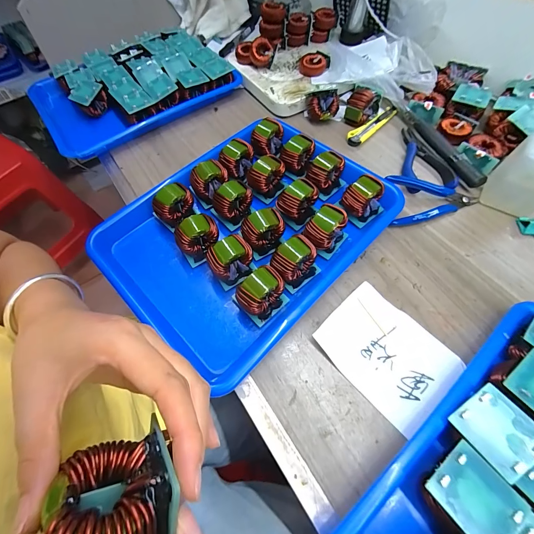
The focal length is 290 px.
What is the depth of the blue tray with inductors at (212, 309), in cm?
35.2
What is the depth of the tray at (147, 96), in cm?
51.5
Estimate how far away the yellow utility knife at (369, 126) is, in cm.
45.8
